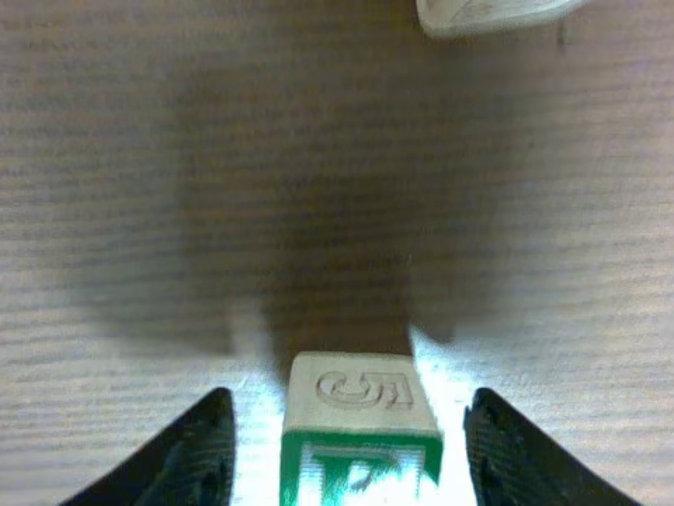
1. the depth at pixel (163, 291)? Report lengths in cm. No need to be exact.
approx. 11 centimetres
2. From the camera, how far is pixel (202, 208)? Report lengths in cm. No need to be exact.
approx. 10 centimetres
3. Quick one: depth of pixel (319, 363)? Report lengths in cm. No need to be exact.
approx. 11 centimetres
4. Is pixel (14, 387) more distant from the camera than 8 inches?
nope
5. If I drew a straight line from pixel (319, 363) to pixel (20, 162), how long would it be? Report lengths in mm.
approx. 79 millimetres
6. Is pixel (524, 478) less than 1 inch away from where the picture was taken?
nope
